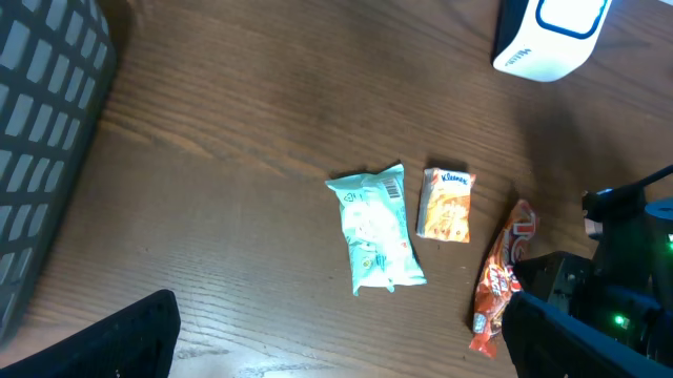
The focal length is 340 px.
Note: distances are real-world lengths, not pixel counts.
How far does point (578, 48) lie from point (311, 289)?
37.4cm

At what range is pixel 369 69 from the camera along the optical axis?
1.234 ft

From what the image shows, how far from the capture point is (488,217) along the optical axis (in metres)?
0.392

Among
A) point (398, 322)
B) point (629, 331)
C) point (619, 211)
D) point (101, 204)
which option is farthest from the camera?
point (398, 322)

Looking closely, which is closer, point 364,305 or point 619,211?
point 619,211

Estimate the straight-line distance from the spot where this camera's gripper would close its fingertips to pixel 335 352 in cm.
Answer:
29.3

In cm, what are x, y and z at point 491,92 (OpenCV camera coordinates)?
(18.0, -11.5, 40.1)

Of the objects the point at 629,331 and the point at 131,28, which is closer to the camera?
the point at 629,331

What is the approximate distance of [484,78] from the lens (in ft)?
1.313

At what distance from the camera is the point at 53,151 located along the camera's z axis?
10.42 inches

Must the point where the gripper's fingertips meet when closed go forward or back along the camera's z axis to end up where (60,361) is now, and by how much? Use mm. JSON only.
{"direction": "back", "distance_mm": 35}

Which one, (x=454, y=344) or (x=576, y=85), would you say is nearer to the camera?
(x=454, y=344)

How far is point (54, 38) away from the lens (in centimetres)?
22.3

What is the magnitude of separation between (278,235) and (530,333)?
0.947ft

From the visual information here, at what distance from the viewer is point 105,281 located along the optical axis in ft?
1.050

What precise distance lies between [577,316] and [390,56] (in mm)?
304

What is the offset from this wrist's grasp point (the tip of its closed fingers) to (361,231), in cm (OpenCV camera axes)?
(2.3, 0.7, 24.2)

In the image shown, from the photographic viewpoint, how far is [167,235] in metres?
0.332

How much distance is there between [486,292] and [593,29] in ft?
0.967

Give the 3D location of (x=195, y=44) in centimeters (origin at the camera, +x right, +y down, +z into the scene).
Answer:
(-14.7, -14.8, 34.5)

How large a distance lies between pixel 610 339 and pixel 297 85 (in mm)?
341

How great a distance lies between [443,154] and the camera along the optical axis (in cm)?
38.6

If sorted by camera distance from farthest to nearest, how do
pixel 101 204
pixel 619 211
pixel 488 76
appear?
pixel 488 76, pixel 101 204, pixel 619 211

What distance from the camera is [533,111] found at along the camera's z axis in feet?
1.344

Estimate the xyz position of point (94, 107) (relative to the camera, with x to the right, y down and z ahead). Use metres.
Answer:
(-0.227, -0.076, 0.313)

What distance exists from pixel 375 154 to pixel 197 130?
0.611 ft

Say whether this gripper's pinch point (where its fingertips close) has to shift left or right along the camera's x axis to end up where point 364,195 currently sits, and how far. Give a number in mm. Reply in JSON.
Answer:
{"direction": "right", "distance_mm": 25}
